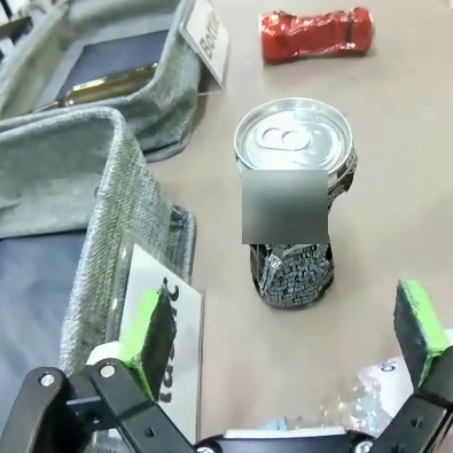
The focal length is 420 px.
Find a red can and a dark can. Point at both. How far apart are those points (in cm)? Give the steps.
Red can: at (317, 31), depth ~ 42.9 cm
Dark can: at (294, 205), depth ~ 18.5 cm
Difference across the image ~ 18.1 cm
Depth difference = 42.9 - 18.5 = 24.4 cm
Straight-line distance = sqrt(difference across the image**2 + depth difference**2) = sqrt(18.1**2 + 24.4**2) = 30.4 cm
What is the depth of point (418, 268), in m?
0.274
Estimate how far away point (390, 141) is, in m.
0.357
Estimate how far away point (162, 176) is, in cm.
36.3
